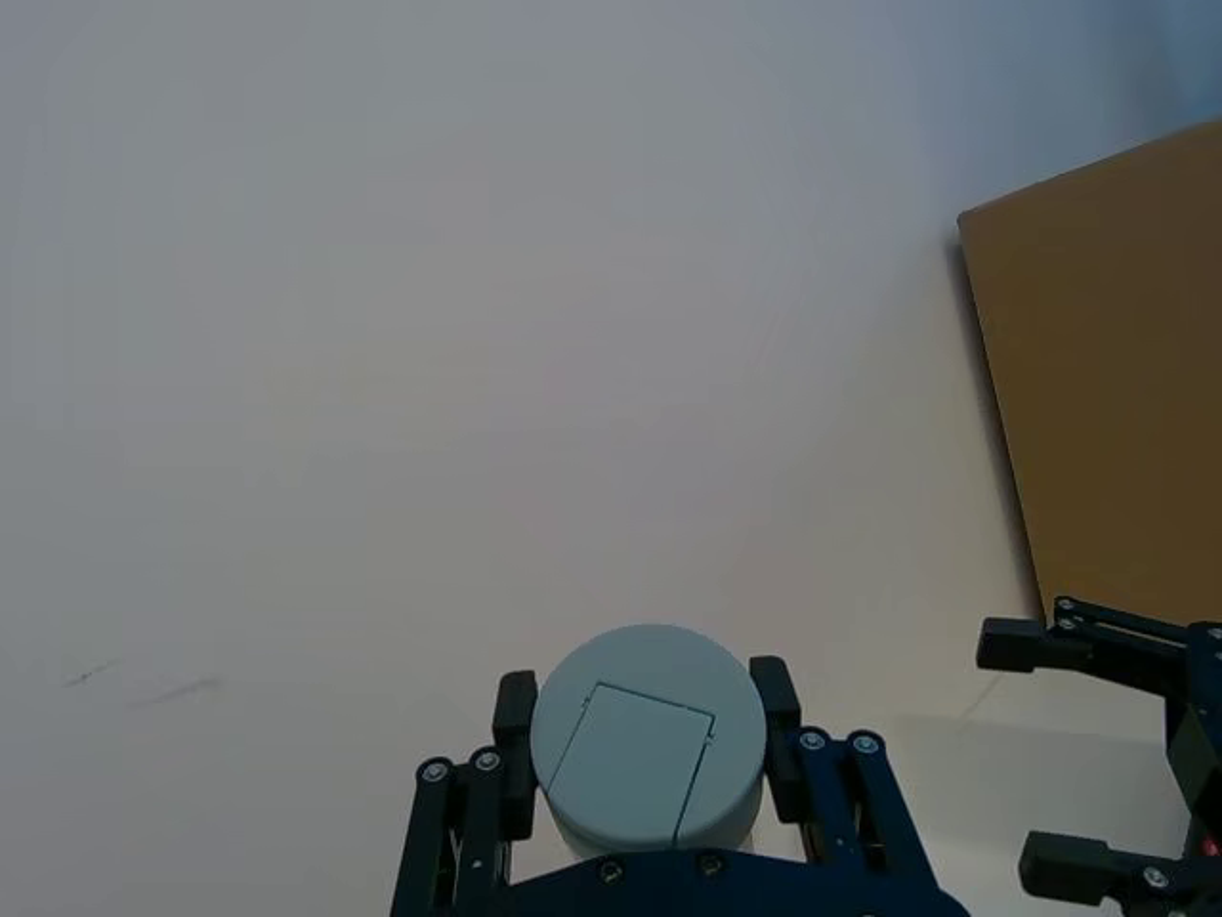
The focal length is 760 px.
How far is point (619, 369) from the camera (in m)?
0.541
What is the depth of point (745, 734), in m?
0.170
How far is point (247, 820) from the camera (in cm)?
36.2
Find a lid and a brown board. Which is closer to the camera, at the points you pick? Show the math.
Lid: pixel (640, 763), depth ~ 16.9 cm
Brown board: pixel (1127, 383), depth ~ 77.0 cm
Depths: 16.9 < 77.0
Closer: lid
